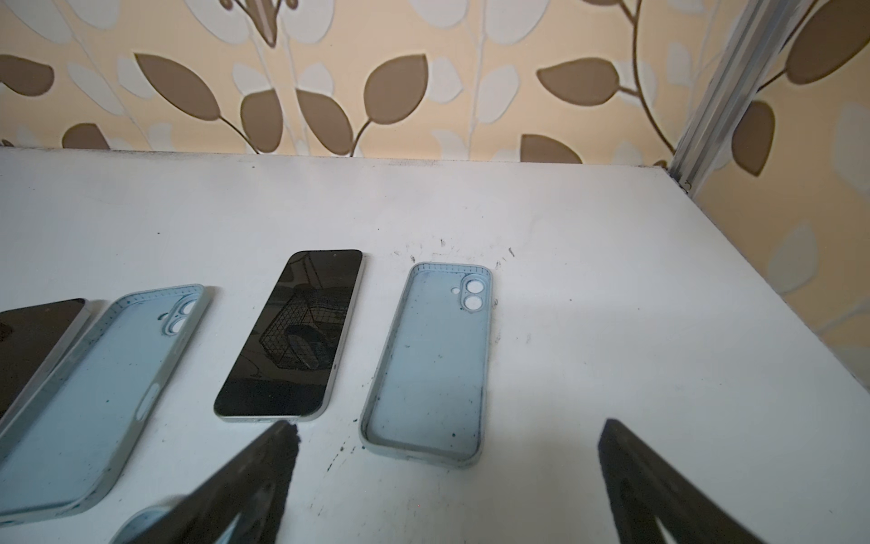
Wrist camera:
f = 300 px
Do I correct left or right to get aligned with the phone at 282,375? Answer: Left, I think.
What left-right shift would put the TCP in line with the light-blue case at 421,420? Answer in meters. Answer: That's 0.013 metres left.
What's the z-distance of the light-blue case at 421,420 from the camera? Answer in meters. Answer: Depth: 0.187 metres.
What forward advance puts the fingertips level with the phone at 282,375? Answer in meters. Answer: Roughly 0.092 metres.
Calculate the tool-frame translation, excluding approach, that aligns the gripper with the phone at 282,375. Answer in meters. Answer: Move 0.109 metres left and 0.067 metres down.
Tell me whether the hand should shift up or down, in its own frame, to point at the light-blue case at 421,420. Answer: The gripper should go down.
